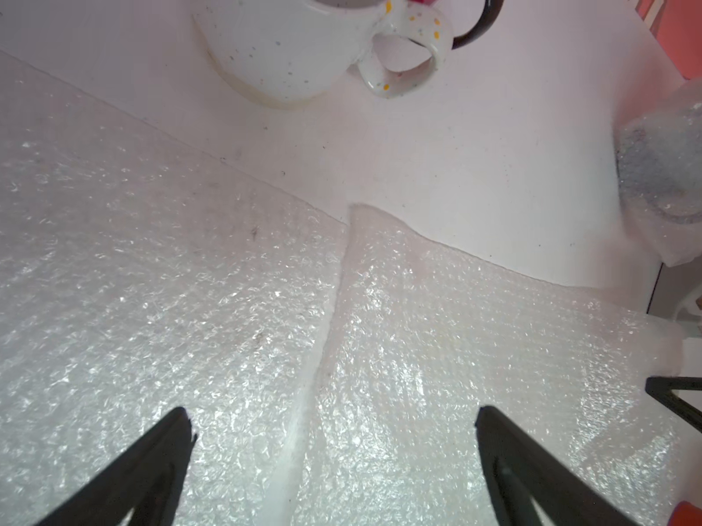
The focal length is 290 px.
### Find the distance between the sheets at (x=331, y=413) and the camera.
8.0 inches

### How far from the camera would you say the white mug at (x=292, y=50) is?
4.6 inches

### How far back from the lens is the spot at (x=298, y=84)?
5.6 inches

### does the spot at (x=290, y=236) sit closer to the lens than the spot at (x=464, y=287) does
Write 1 for yes and 0 for no.
1

### Say which is nearer to the lens: the spot at (x=609, y=297) or the spot at (x=399, y=438).
The spot at (x=399, y=438)

### Estimate the distance that separates the spot at (x=609, y=297) and the white mug at (x=292, y=50).
16.7 inches

